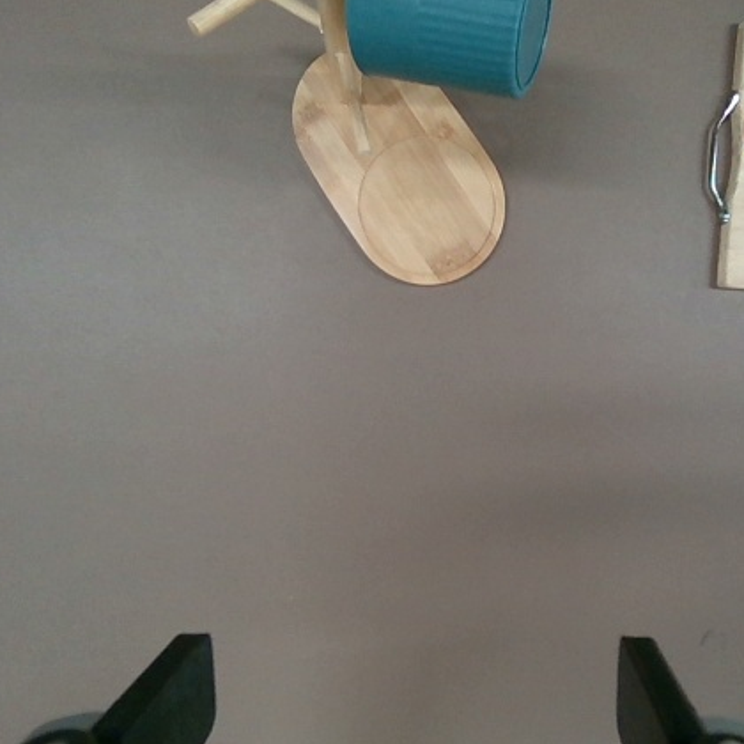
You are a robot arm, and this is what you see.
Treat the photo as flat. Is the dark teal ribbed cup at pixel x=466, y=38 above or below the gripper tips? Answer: above
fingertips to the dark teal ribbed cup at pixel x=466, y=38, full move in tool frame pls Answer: right by 1.4 cm; up by 24.9 cm; forward by 22.7 cm
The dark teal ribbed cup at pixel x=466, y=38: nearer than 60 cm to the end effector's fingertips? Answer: yes
